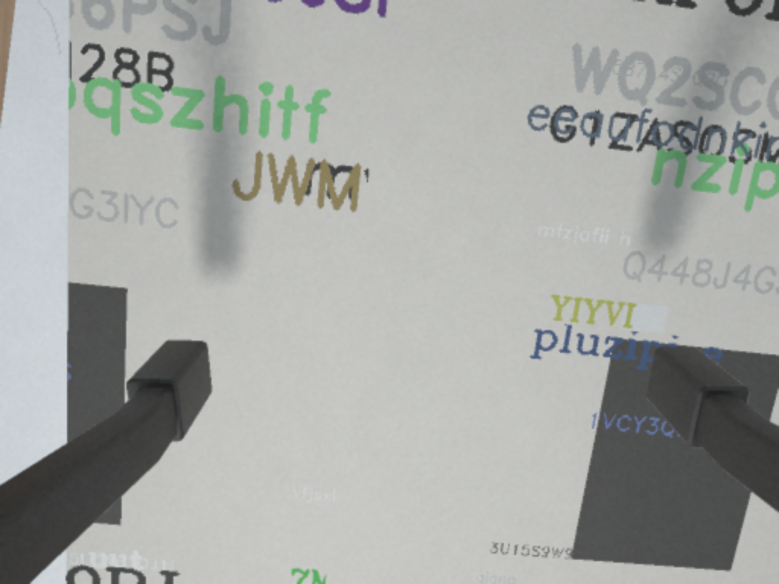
what's the in-plane offset to the sheet of paper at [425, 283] from the tool tip's line
I'd say 0.000 metres to the left and 0.013 metres up.
To aim straight at point [315, 271], how far up or down in the gripper's frame should the gripper travel?
It's 0.016 metres up.
Distance from the end of the fingers to point [645, 193], please.
It measures 0.069 metres.
What move in the plane normal to the approach direction makes the tool tip face point [19, 307] head-on?
Shift 0.099 metres to the left and 0.008 metres up.
What depth would a depth sensor at the camera report for the sheet of paper?
Roughly 0.135 metres.
